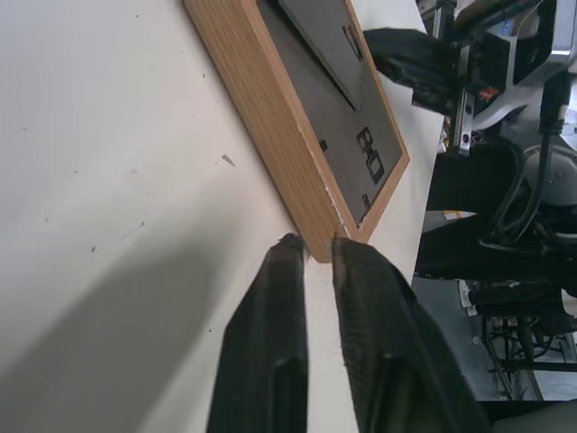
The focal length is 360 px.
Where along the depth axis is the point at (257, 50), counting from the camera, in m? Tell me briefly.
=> Depth: 0.124 metres.
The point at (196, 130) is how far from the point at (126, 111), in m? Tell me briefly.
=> Close to 0.025 metres.
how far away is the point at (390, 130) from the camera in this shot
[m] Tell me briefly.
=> Roughly 0.219 metres from the viewpoint.
